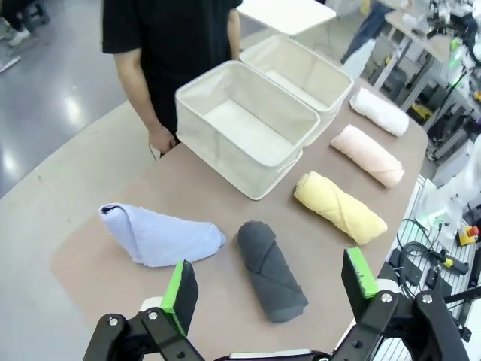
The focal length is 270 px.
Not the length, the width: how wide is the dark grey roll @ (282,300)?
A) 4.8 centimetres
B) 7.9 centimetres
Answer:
B) 7.9 centimetres
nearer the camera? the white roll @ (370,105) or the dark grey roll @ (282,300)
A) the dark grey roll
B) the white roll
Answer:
A) the dark grey roll
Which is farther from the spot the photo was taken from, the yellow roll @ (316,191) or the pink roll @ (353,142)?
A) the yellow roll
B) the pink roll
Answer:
B) the pink roll
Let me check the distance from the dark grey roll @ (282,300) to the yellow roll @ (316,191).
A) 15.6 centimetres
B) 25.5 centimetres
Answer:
B) 25.5 centimetres
